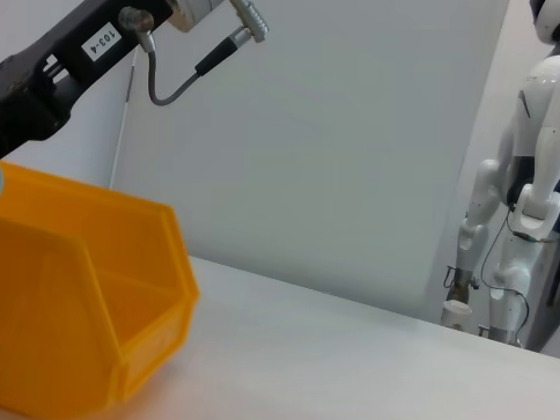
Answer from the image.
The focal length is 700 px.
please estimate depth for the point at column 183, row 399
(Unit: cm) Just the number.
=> 49.1
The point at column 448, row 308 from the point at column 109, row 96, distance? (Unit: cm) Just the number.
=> 170.2
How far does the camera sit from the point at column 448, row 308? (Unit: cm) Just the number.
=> 228.6
